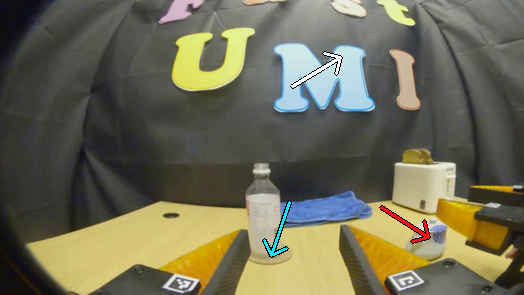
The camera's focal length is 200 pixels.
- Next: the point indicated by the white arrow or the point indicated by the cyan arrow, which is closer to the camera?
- the point indicated by the cyan arrow
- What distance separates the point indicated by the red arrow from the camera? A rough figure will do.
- approx. 226 millimeters
